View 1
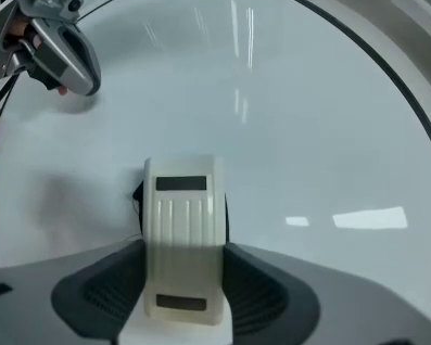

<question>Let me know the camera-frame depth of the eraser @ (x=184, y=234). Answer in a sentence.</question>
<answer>It's 4.1 inches away.</answer>
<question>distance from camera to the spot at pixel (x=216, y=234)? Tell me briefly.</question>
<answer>Around 4.2 inches.</answer>
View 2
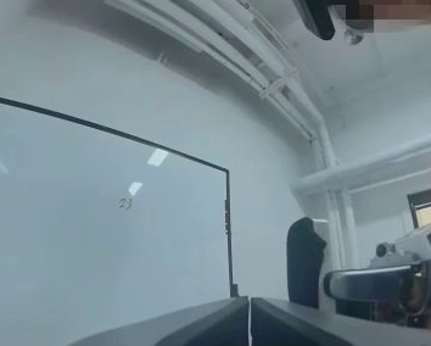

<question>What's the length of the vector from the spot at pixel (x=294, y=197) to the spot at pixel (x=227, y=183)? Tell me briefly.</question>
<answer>Close to 51.2 inches.</answer>
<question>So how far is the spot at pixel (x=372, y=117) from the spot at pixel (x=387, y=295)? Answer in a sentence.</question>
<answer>It comes to 101.0 inches.</answer>
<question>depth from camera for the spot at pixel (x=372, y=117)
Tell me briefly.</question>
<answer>70.0 inches, roughly.</answer>
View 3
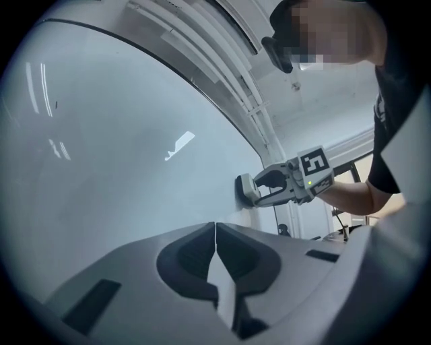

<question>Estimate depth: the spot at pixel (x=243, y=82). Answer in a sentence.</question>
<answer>That's 51.1 inches.</answer>
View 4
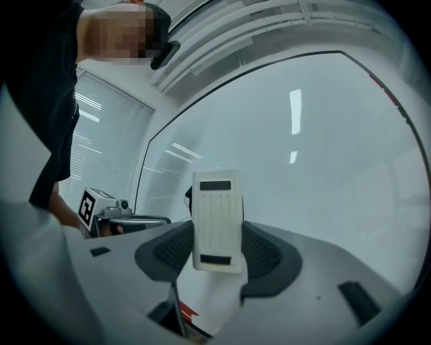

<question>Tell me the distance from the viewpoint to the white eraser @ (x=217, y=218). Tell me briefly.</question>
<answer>Around 4.0 inches.</answer>
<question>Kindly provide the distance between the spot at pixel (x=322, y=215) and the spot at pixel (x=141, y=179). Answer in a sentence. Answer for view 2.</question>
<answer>My estimate is 80.0 inches.</answer>
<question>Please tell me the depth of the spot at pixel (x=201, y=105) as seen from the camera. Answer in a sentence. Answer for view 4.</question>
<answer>It's about 15.4 inches away.</answer>
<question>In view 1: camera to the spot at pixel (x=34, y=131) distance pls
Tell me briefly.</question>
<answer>Around 7.4 inches.</answer>
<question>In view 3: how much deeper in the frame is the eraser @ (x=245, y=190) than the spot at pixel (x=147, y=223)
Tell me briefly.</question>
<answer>About 5.2 inches further away.</answer>
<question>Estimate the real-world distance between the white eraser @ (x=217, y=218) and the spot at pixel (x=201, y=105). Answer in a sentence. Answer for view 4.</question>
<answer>It comes to 17.6 inches.</answer>
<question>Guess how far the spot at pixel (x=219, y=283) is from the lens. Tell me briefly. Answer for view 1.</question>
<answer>Looks like 4.2 inches.</answer>
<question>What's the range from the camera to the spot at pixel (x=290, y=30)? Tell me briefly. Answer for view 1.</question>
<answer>Close to 7.8 inches.</answer>
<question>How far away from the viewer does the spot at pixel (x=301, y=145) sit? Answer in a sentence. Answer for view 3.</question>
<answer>The spot at pixel (x=301, y=145) sits about 69.6 inches away.</answer>
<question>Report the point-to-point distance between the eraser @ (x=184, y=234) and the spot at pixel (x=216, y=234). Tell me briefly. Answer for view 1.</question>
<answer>roughly 0.8 inches</answer>
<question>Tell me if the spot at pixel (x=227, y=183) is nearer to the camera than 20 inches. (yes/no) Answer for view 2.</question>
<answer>No.</answer>
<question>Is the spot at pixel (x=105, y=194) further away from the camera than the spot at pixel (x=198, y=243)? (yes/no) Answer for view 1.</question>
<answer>Yes.</answer>
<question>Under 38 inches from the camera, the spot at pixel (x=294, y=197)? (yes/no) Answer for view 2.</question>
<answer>No.</answer>
